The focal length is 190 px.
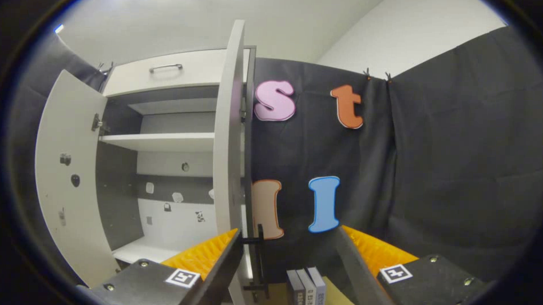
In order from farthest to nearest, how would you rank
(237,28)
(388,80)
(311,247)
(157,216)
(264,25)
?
(264,25), (388,80), (311,247), (157,216), (237,28)

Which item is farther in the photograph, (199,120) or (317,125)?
(317,125)

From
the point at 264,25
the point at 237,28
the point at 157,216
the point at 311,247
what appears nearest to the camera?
the point at 237,28

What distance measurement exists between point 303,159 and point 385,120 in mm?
543

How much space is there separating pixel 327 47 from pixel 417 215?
209.6 centimetres

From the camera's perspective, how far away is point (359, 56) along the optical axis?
1259 mm

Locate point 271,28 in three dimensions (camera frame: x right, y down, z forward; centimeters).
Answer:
(-3.2, -145.3, 148.5)

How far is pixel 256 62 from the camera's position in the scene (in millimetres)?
886

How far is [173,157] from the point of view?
26.88 inches

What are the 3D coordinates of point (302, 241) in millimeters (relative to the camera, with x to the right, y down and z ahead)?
(140, 474, 753)

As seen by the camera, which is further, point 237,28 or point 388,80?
point 388,80

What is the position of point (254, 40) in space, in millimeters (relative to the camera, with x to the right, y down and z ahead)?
(-211, -1405, 1672)

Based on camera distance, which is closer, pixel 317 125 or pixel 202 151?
pixel 202 151

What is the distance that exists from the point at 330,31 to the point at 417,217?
2019 mm

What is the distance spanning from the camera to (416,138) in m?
0.70

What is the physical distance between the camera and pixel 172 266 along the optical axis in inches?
3.04

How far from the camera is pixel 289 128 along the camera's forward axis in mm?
811

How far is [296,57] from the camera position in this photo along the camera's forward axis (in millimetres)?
1998

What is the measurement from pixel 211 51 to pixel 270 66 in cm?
46.5

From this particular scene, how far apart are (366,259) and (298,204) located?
0.72 metres

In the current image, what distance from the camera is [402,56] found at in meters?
0.83

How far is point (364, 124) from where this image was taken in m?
0.85

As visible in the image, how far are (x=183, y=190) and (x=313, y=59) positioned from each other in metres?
2.22
